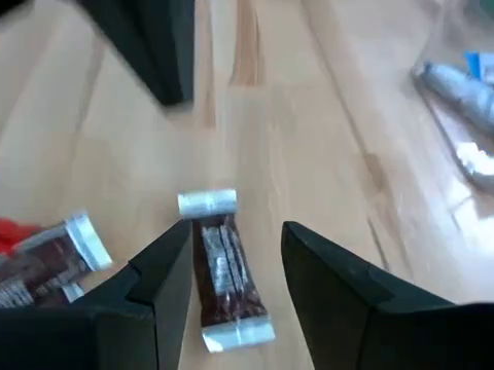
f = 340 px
Q: Left/right offset of the black-and-silver bar seen at x=221, y=272 with respect to the end effector? (Unit: mm) No need to be exact. Positive means right.
A: -7
Q: How much higher or lower than the tool line is the black-and-silver bar seen at x=221, y=272, as seen by the wrist camera? (Unit: mm) No need to be exact. Count down as positive.
A: +37
